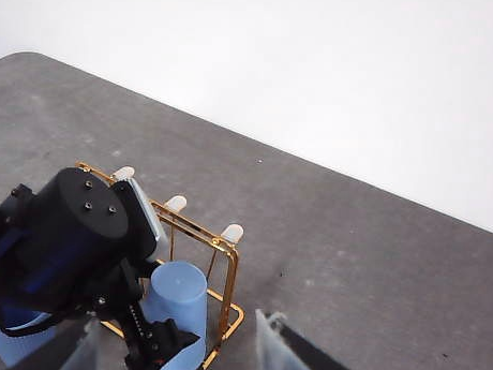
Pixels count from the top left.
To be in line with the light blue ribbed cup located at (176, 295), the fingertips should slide 0.010 meters left.
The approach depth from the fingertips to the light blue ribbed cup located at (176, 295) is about 0.301 meters.
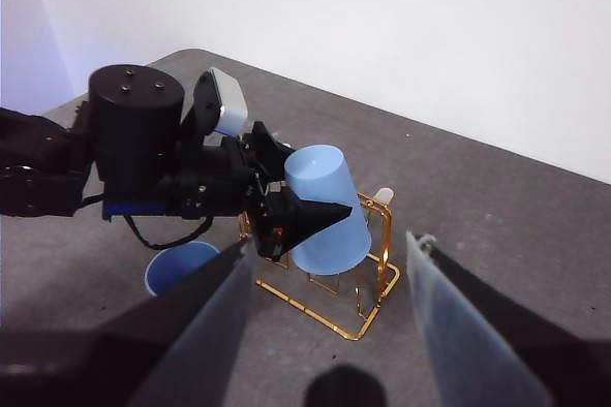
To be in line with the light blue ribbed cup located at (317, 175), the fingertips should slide 0.018 meters left.
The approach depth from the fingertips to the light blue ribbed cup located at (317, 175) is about 0.254 meters.
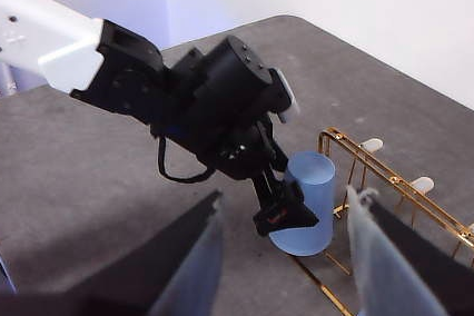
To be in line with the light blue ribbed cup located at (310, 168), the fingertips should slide 0.016 meters right.
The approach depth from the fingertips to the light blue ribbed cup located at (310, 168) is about 0.382 meters.
